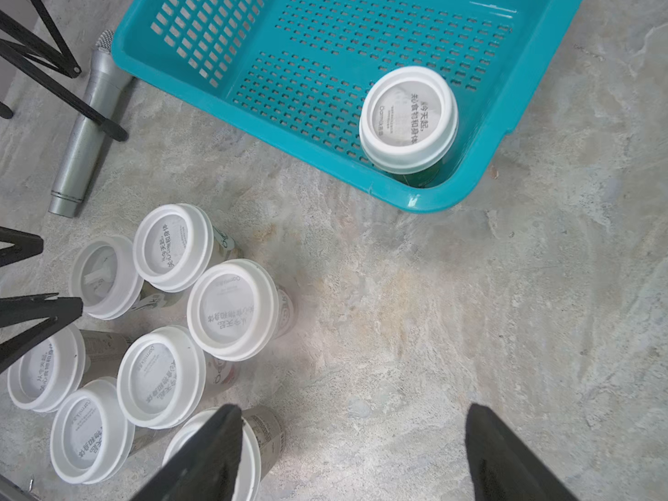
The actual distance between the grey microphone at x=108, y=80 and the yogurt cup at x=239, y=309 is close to 39.0cm.
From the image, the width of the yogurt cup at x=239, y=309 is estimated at 7.2cm.
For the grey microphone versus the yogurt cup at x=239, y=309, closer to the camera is the yogurt cup.
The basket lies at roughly 38.3cm from the camera.
